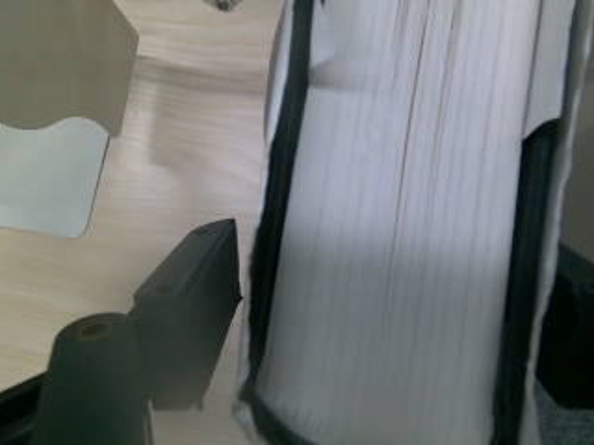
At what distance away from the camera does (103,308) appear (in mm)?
276

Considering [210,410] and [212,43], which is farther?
[212,43]

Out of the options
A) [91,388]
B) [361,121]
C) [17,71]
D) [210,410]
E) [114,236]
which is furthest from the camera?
[114,236]

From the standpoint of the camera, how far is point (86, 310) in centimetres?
27.7

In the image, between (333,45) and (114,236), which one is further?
(114,236)

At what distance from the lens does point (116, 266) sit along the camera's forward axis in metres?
0.28

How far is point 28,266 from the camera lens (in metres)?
0.29

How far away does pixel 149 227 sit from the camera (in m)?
0.28

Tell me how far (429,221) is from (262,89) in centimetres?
24.0

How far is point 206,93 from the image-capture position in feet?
0.95

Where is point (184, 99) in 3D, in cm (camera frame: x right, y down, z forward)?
(-7.9, -8.7, 29.1)

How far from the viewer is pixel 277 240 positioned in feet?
0.30

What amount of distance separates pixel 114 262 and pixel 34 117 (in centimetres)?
11.4

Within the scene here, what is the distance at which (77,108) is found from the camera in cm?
22.5

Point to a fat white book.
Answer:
(398, 230)

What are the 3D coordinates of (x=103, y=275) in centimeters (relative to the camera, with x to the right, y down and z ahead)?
(-12.9, 3.5, 27.9)

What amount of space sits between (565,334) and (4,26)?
22.2 centimetres

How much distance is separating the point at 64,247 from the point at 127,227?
45 mm
